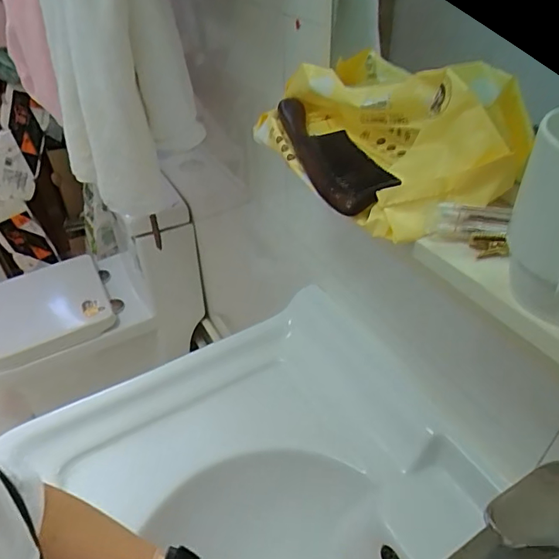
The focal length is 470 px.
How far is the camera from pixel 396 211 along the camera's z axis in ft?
1.059

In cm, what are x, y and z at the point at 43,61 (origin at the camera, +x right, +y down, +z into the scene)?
(-34.9, -32.3, 69.2)

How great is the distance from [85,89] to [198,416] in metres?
0.415

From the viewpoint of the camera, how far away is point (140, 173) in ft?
2.058

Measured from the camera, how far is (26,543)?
269mm

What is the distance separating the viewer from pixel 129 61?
1.745 ft

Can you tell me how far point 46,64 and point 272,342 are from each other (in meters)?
0.530

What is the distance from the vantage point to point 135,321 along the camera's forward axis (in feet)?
4.118

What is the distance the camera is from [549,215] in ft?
0.750

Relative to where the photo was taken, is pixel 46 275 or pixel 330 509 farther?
pixel 46 275

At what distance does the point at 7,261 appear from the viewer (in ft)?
5.564

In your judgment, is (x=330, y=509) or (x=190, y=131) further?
(x=190, y=131)

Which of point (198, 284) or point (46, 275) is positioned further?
point (46, 275)

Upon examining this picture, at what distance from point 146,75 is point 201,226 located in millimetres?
603

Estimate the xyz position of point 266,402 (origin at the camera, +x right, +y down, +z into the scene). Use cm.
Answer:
(-1.6, 15.8, 60.1)

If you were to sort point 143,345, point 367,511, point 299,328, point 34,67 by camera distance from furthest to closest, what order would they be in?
point 143,345 → point 34,67 → point 299,328 → point 367,511

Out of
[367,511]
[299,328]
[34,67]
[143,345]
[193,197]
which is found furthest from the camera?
[193,197]

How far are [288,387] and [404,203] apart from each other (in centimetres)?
35.2

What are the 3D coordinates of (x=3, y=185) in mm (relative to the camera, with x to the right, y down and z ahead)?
(-958, -326, 1623)

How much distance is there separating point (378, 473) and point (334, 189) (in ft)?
1.104

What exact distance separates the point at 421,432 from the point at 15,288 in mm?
1397

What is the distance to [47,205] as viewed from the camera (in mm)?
1823

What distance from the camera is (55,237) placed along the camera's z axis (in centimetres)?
186.1
